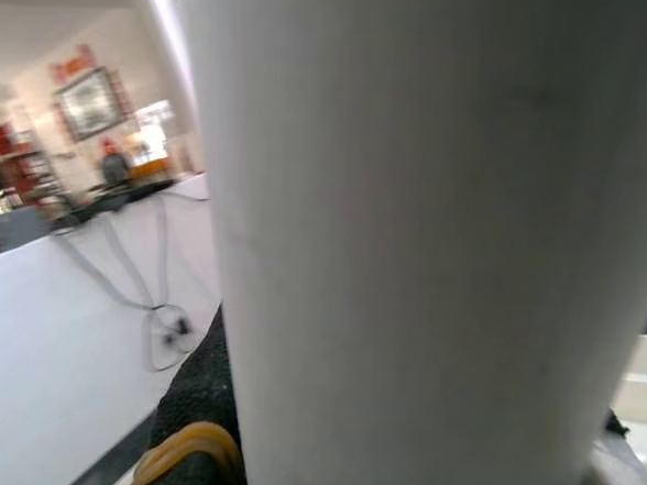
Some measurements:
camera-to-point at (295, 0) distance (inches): 1.6
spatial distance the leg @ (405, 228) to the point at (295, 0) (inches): 0.9
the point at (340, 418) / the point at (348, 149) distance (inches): 1.3
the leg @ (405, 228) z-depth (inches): 1.7
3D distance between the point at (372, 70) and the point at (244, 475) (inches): 2.4
